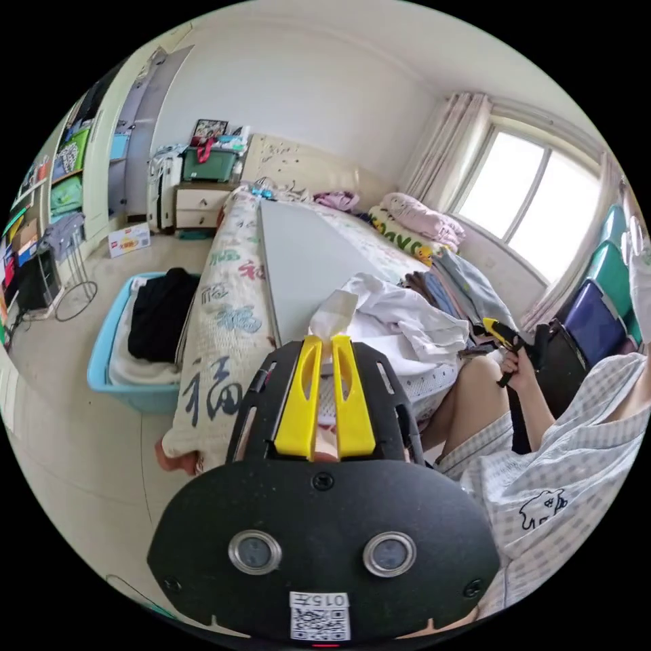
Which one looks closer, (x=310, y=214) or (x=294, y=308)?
(x=294, y=308)

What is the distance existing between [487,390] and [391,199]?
2063 millimetres

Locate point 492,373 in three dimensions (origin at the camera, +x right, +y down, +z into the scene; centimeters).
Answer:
(50.6, 13.0, 45.4)

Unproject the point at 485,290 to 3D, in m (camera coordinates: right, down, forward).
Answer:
(0.636, -0.166, 0.616)

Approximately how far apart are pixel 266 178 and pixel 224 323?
1926 millimetres

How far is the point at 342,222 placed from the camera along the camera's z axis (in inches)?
59.57

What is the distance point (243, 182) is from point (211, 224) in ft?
2.237

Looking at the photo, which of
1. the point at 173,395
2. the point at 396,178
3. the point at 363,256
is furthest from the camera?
the point at 396,178

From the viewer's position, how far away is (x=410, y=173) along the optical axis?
2.053 m

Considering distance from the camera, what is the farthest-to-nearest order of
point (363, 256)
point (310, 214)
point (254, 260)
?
1. point (310, 214)
2. point (363, 256)
3. point (254, 260)

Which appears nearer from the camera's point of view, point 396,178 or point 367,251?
point 367,251

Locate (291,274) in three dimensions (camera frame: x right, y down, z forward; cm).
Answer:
(-10.8, -16.2, 52.9)

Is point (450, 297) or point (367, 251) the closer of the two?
point (450, 297)

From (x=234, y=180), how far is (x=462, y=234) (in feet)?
8.061

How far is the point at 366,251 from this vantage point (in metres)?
1.001

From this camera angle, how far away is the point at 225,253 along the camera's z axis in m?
0.543

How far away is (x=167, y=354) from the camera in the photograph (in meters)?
0.471

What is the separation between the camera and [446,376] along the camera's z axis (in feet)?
1.555

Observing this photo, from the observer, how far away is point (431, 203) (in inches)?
73.32

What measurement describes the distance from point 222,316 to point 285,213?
3.515 feet

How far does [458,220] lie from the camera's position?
5.893 ft

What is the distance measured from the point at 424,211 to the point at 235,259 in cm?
171.9

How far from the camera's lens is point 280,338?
0.347 meters
